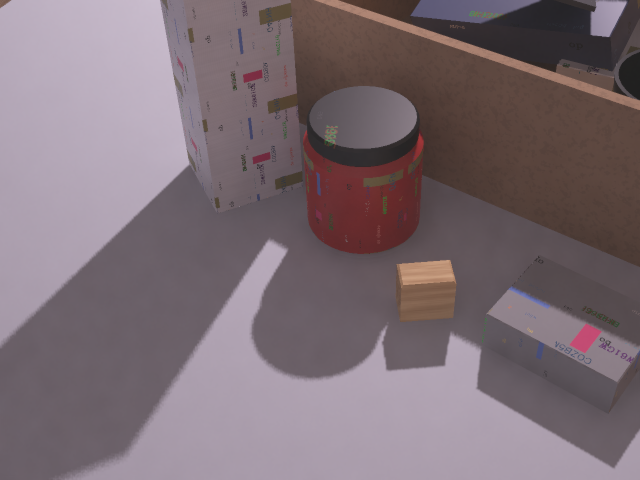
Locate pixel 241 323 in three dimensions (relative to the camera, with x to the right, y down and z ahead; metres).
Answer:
(-0.052, 0.055, 0.581)

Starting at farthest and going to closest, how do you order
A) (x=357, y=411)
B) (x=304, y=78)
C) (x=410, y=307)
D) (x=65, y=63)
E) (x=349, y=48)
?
(x=65, y=63)
(x=304, y=78)
(x=349, y=48)
(x=410, y=307)
(x=357, y=411)

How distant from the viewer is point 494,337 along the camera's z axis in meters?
0.547

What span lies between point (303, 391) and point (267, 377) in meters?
0.025

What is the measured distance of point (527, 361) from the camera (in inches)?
21.21

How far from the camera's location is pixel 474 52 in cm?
59.0

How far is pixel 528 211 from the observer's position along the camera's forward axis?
639mm

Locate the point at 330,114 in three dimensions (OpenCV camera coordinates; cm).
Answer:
(0.7, -8.4, 58.8)

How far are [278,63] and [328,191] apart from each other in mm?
95

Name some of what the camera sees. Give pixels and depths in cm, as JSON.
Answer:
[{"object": "block", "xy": [425, 290], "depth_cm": 55.6}]

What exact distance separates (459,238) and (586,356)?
14.9 centimetres

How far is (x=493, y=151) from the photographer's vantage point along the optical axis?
62.7cm

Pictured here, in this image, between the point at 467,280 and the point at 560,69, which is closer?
the point at 467,280

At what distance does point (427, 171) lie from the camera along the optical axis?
681 mm

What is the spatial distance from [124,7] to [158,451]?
1.783 ft

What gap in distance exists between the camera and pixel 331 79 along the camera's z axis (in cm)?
68.8

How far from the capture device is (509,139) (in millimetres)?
611

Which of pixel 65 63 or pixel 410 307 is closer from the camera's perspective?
pixel 410 307
